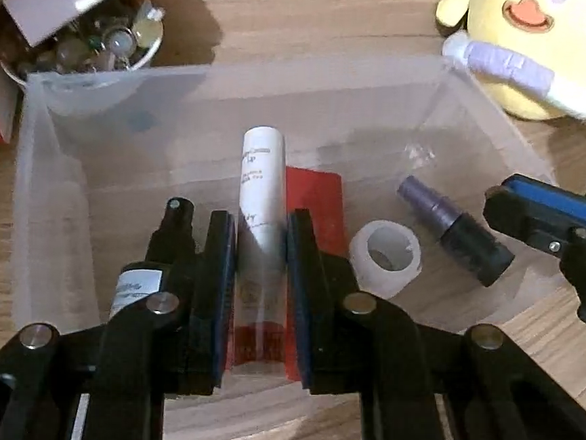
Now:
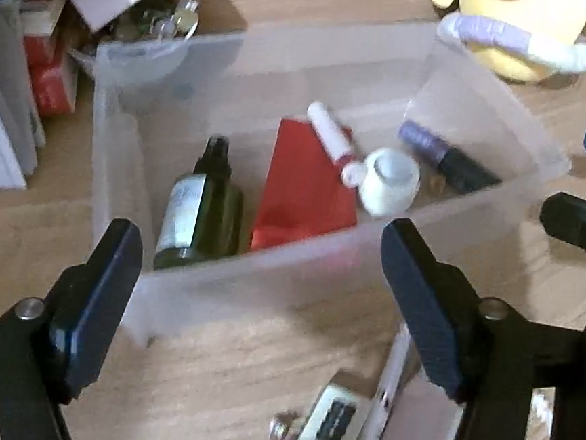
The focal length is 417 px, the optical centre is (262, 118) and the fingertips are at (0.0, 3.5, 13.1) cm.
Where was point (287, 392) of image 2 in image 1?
out of view
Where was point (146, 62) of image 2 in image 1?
[90, 94]
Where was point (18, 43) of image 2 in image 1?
out of view
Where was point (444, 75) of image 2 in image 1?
[450, 110]
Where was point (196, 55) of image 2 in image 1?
[153, 84]
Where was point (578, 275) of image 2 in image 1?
[576, 353]
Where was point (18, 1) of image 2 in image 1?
out of view
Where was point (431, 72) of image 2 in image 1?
[435, 106]
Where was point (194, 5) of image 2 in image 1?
[158, 14]
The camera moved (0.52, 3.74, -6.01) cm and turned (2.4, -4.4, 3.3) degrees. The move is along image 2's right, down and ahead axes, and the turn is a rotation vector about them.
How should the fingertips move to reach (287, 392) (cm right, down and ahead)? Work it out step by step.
Match in image 1: out of view, so can't triangulate
Estimated depth ~ 17.4 cm
Right of the camera ~ 1.2 cm
Down from the camera ~ 13.6 cm
From the fingertips = (right, down, depth) - fingertips = (1.2, 13.6, 17.4) - (0.0, 3.5, 13.1) = (1.2, 10.1, 4.3) cm
Between the fingers? no
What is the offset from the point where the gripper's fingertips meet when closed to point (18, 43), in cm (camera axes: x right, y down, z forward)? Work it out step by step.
Match in image 1: out of view, so can't triangulate
Estimated depth ~ 23.3 cm
Right of the camera ~ -15.8 cm
Down from the camera ~ -4.9 cm
From the fingertips = (right, down, depth) - fingertips = (-15.8, -4.9, 23.3) - (0.0, 3.5, 13.1) = (-15.8, -8.4, 10.2) cm
Between the fingers? no
